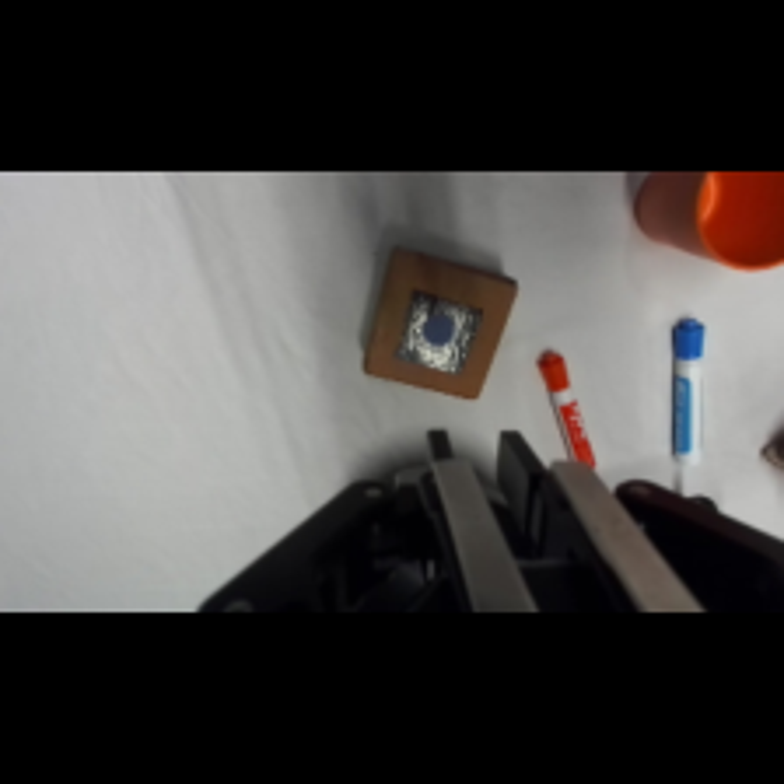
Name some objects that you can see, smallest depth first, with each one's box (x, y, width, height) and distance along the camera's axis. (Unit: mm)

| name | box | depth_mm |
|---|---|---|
| orange cup | [637, 172, 147, 101] | 281 |
| small brown object | [364, 248, 154, 151] | 285 |
| blue marker | [676, 318, 28, 148] | 323 |
| red marker | [539, 354, 56, 115] | 331 |

